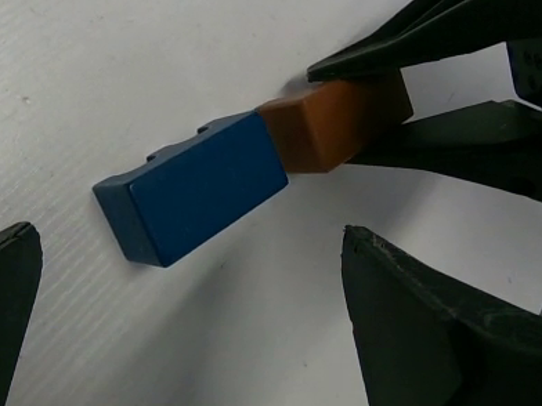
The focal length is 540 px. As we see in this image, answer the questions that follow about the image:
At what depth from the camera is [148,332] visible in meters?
0.196

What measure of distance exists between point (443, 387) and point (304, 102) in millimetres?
128

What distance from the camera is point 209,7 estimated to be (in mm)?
215

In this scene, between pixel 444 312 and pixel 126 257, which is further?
pixel 126 257

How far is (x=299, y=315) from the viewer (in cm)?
24.2

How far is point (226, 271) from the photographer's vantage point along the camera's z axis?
0.218m

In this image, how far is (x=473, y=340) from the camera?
7.9 centimetres

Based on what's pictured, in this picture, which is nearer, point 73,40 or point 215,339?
point 73,40

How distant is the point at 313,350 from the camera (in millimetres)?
247

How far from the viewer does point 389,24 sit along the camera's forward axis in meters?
0.225

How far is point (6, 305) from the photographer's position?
0.120 meters

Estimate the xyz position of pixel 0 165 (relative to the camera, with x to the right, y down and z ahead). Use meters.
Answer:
(-0.086, -0.012, 0.163)

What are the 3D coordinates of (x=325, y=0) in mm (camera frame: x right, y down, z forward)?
(26, -96, 257)

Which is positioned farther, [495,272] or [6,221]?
[495,272]

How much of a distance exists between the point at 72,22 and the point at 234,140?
0.228 feet

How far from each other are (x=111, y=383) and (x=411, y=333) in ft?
0.407

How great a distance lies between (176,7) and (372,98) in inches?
3.36
